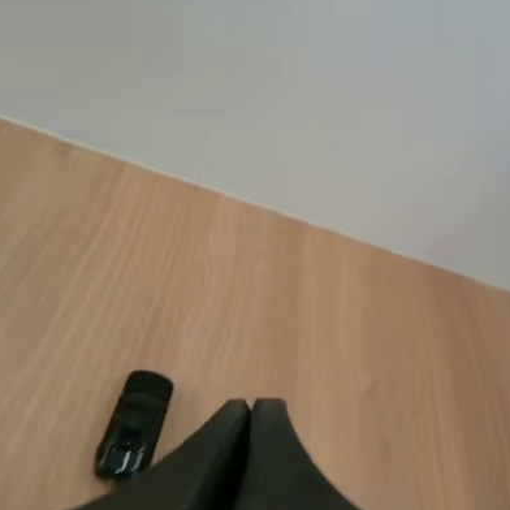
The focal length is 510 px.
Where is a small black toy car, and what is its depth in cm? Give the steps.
Position in the image: (135, 424)
Endpoints: (116, 480), (151, 373)
Apparent span = sqrt((151 - 116)^2 + (480 - 373)^2) = 113 px
Physical span: about 6.2 cm
Distance = focal length * physical span / apparent span = 510 * 6.2 / 113 = 28.0 cm
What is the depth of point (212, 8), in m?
0.336
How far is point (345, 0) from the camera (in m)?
0.330
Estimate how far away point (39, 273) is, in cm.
32.3
